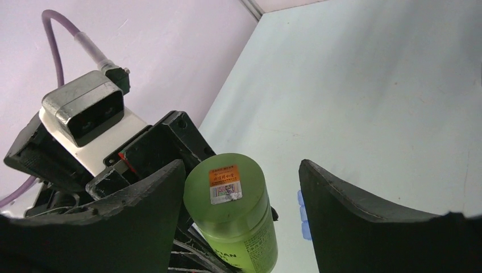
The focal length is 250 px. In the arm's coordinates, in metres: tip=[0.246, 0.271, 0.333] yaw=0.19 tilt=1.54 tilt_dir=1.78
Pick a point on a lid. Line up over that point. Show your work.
Lid: at (226, 219)
Going straight down, the gripper lands at: (386, 252)
Error right in the picture ≈ -0.004 m
Error up in the picture ≈ -0.034 m (measured parallel to the ground, though from here the point appears above the landing spot)
Picture right, in the arm's axes = (cos(yaw), sin(yaw)) = (cos(0.19), sin(0.19)) = (0.982, 0.189)
Picture up, in the arm's axes = (-sin(yaw), cos(yaw)) = (-0.189, 0.982)
Move = error right × picture right + error up × picture up = -0.004 × (0.982, 0.189) + (-0.034) × (-0.189, 0.982) = (0.002, -0.034) m
Goal = tip + move = (0.246, 0.271) + (0.002, -0.034) = (0.248, 0.237) m
Length of the move = √(0.002² + (-0.034)²) = 0.034 m
Already lined up (within 0.02 m)? 0.034 ≥ 0.02, so no
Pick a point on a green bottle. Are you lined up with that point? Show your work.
Green bottle: at (226, 200)
Going straight down, the gripper lands at: (386, 252)
Error right in the picture ≈ -0.005 m
Error up in the picture ≈ -0.024 m (measured parallel to the ground, though from here the point appears above the landing spot)
Picture right, in the arm's axes = (cos(yaw), sin(yaw)) = (cos(0.19), sin(0.19)) = (0.982, 0.189)
Picture up, in the arm's axes = (-sin(yaw), cos(yaw)) = (-0.189, 0.982)
Move = error right × picture right + error up × picture up = -0.005 × (0.982, 0.189) + (-0.024) × (-0.189, 0.982) = (0.000, -0.025) m
Goal = tip + move = (0.246, 0.271) + (0.000, -0.025) = (0.246, 0.246) m
Length of the move = √(0.000² + (-0.025)²) = 0.025 m
Lined up (within 0.02 m)? 0.025 ≥ 0.02, so no
